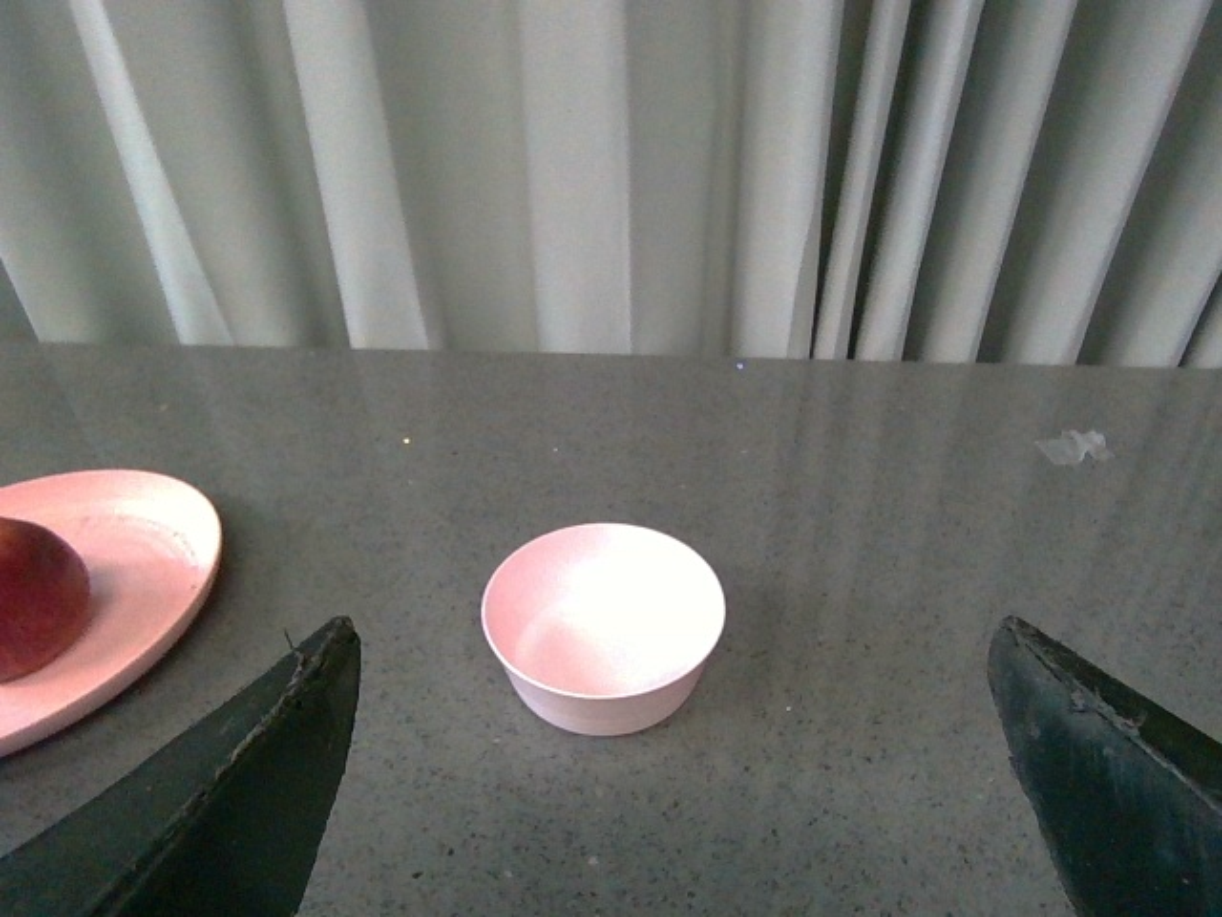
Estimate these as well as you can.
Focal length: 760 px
The distance from the apple seen at [39, 598] to the bowl seen at [606, 627] is 30 centimeters.
The bowl is roughly 12 centimeters across.
